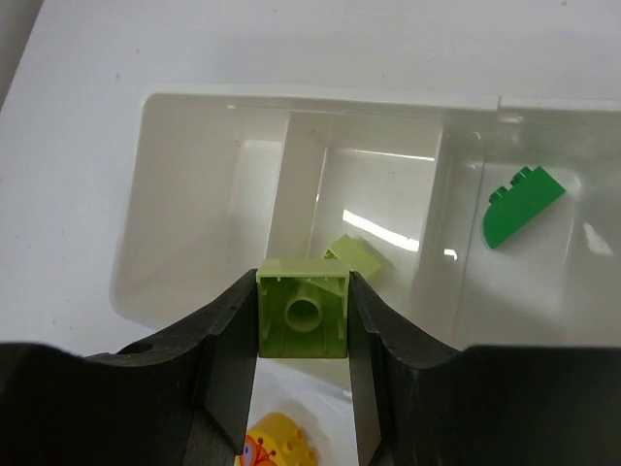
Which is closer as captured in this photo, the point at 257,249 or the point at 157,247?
the point at 157,247

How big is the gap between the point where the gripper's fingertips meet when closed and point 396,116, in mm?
95

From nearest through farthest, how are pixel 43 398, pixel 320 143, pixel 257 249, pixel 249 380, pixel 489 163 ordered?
pixel 43 398 < pixel 249 380 < pixel 489 163 < pixel 320 143 < pixel 257 249

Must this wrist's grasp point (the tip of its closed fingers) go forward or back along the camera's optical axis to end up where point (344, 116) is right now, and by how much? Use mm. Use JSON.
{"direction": "forward", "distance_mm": 55}

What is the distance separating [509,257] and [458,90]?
0.112 m

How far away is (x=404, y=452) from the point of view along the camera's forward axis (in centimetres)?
5.9

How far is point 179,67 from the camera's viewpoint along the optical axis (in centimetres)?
33.9

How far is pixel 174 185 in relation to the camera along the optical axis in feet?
0.843

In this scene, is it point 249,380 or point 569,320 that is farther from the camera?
point 569,320

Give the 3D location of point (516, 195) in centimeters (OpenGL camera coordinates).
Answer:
(10.7, 1.9, -20.4)

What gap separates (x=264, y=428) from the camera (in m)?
0.270

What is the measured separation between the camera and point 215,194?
29.4 centimetres

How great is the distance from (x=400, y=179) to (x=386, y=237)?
0.132 feet

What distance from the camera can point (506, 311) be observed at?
232 millimetres

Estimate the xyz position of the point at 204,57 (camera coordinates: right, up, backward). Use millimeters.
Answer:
(-100, 150, -329)

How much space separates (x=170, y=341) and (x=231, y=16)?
31.8cm

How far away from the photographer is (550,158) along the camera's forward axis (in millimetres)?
205

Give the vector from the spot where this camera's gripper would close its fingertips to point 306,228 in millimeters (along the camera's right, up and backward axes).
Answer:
(-3, 20, -118)

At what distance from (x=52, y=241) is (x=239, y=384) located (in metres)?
0.394

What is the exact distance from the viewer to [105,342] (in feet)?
1.192

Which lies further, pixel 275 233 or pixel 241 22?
pixel 241 22

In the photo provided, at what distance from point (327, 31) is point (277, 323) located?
0.239m

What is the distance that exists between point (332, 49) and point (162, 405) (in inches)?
11.08

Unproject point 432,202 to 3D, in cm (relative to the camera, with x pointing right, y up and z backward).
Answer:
(6.0, 1.5, -20.2)

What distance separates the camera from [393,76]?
0.872ft

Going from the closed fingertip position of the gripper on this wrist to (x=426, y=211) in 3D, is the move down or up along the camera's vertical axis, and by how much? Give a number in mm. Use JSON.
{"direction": "up", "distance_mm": 29}

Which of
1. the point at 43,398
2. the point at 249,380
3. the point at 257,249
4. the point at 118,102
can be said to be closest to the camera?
the point at 43,398
